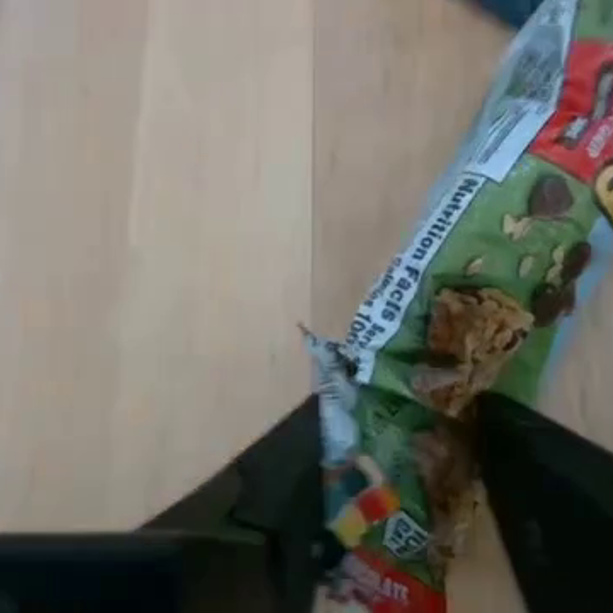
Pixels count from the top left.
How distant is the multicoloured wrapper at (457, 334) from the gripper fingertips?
roughly 25 mm
